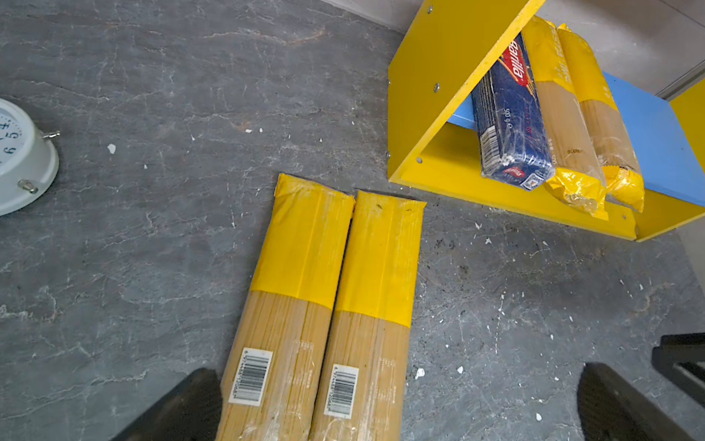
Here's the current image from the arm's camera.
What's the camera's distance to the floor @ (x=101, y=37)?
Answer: About 43.7 centimeters.
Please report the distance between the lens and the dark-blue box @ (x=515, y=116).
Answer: Around 33.5 centimeters.
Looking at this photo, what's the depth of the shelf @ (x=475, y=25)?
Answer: Somewhere near 32.6 centimeters.
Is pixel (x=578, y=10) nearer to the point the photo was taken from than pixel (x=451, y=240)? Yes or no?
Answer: No
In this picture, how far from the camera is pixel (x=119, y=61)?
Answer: I'd say 43.4 centimeters.
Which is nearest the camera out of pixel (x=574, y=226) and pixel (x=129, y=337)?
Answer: I'd say pixel (x=129, y=337).
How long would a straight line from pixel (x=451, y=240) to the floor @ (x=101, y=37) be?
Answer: It's about 46.6 centimeters.
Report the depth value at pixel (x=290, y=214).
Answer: The depth is 40.4 centimeters.
